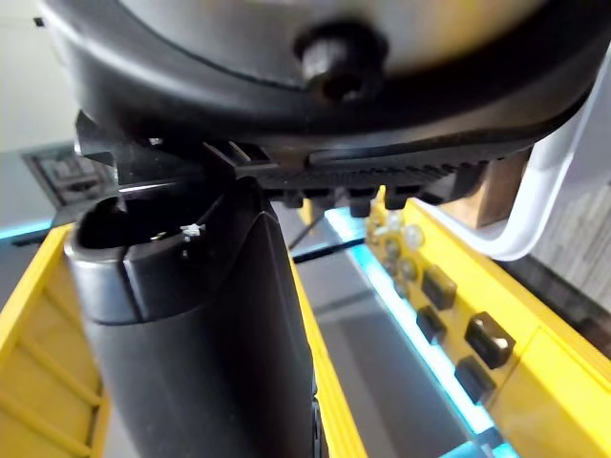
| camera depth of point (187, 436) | 2.2 inches |
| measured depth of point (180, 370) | 2.1 inches |
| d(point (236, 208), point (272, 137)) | 0.7 inches |
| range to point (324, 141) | 2.4 inches |
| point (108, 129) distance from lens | 2.5 inches |
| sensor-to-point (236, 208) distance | 2.4 inches |
